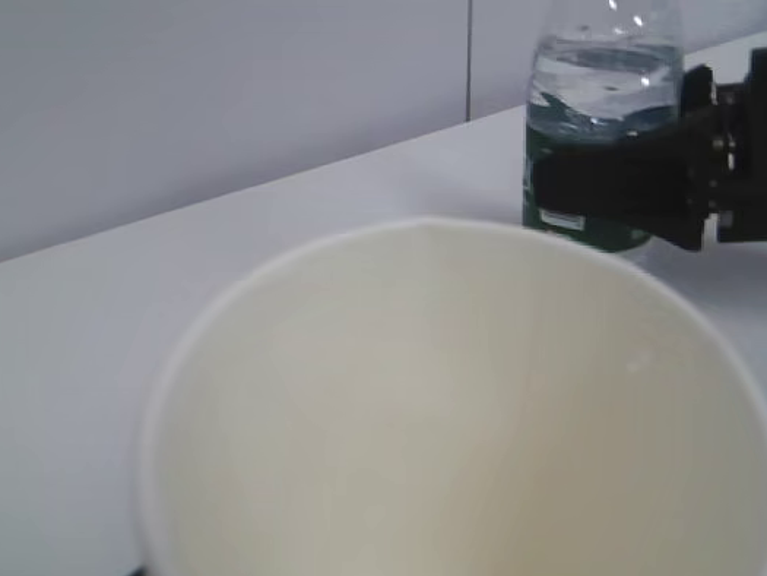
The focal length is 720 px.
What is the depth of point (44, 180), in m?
0.378
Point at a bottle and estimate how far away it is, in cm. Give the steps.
Pixel: (604, 101)
Endpoints: (527, 110), (651, 129)
Size in pixels = √((651 - 527)² + (129 - 110)²) = 125 px
Physical size ≈ 5.4 cm
Depth = focal length × physical size / size in pixels = 720 × 5.4 / 125 = 31.1 cm
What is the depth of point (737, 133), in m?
0.278
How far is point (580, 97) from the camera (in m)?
0.299
